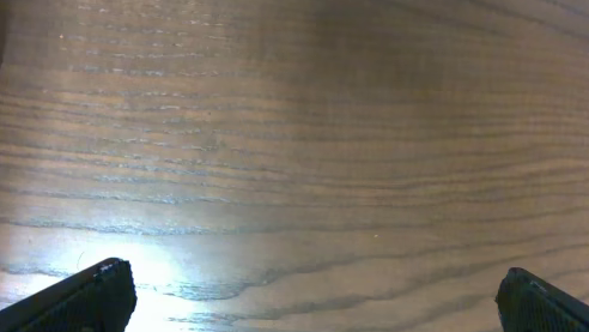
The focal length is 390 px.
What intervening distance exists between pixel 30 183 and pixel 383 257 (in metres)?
0.203

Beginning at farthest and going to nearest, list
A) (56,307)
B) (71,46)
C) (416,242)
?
(416,242) → (71,46) → (56,307)

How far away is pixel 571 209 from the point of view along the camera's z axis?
246 millimetres

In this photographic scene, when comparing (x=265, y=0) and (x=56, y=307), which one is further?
(x=265, y=0)

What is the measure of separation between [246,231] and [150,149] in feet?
0.233

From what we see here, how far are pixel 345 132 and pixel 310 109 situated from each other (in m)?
0.025

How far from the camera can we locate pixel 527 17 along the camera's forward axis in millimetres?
233

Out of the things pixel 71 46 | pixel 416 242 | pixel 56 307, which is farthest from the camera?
pixel 416 242

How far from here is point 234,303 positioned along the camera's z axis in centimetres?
23.1

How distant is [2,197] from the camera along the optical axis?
0.215m

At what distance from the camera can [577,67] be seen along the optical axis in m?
0.238

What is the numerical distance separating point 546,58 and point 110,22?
26.2cm

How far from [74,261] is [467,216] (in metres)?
0.231

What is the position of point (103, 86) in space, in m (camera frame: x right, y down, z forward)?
(-0.104, -0.043, 0.215)

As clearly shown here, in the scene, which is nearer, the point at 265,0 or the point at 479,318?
the point at 265,0

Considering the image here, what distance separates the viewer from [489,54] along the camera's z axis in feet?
0.762

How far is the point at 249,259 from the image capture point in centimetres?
22.9

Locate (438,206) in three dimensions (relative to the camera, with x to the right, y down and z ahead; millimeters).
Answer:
(89, 25, 237)

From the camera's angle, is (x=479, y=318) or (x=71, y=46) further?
(x=479, y=318)

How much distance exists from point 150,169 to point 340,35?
0.133 m

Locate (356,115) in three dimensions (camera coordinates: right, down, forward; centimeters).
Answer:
(3.7, -3.0, 22.8)

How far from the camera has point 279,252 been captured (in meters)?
0.231

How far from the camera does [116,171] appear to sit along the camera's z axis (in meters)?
0.219
